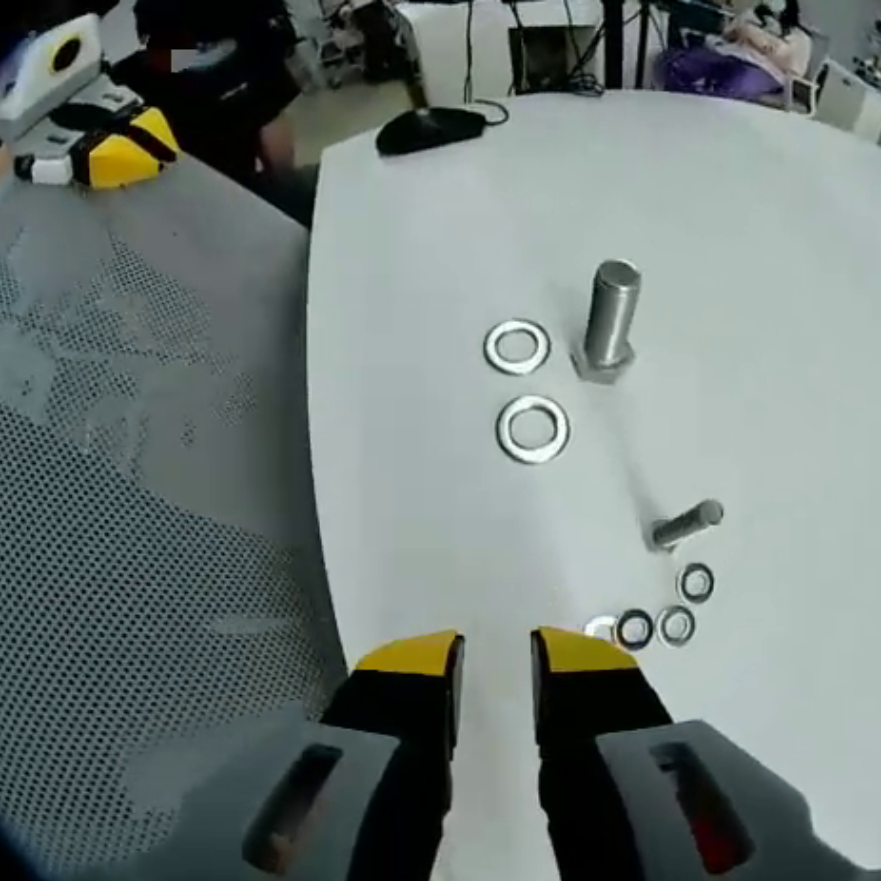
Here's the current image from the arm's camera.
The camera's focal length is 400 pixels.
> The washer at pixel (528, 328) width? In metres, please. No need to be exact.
about 0.04 m
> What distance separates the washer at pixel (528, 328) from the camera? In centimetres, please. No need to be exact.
about 22 cm
